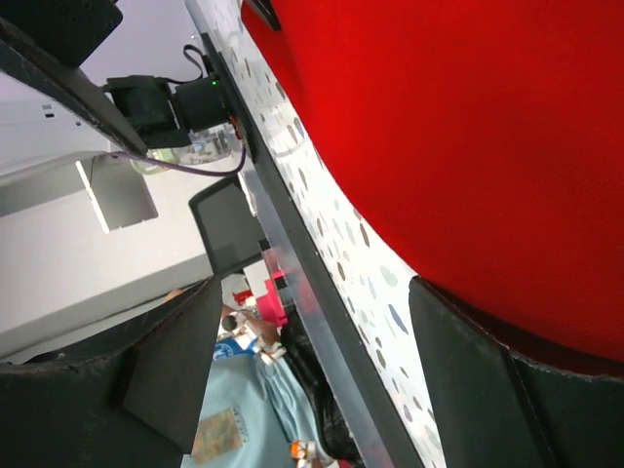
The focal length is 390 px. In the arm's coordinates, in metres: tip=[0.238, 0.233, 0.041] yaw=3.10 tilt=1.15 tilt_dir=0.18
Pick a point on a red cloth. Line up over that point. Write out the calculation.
Red cloth: pixel (464, 119)
Where the gripper would land: (396, 251)
Gap right in the picture ≈ 0.003 m
Gap up in the picture ≈ 0.074 m
Picture right, in the arm's axes = (cos(yaw), sin(yaw)) = (cos(3.10), sin(3.10)) = (-0.999, 0.042)
Picture up, in the arm's axes = (-sin(yaw), cos(yaw)) = (-0.042, -0.999)
Move = gap right × picture right + gap up × picture up = 0.003 × (-0.999, 0.042) + 0.074 × (-0.042, -0.999) = (-0.006, -0.074) m
Goal = tip + move = (0.238, 0.233) + (-0.006, -0.074) = (0.232, 0.159) m
Distance to move = √((-0.006)² + (-0.074)²) = 0.074 m
Lined up to begin with (within 0.02 m)? 0.074 ≥ 0.02, so no
